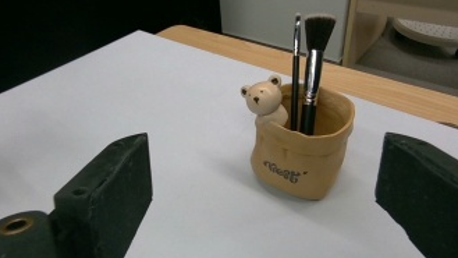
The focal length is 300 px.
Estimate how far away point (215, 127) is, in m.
0.355
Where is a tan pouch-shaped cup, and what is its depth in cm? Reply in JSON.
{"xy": [295, 159], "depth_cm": 23.5}
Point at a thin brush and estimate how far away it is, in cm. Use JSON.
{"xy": [295, 71], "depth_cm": 26.3}
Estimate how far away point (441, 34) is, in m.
1.566
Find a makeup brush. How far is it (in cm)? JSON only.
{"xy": [319, 23], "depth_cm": 24.8}
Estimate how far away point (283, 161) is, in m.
0.242
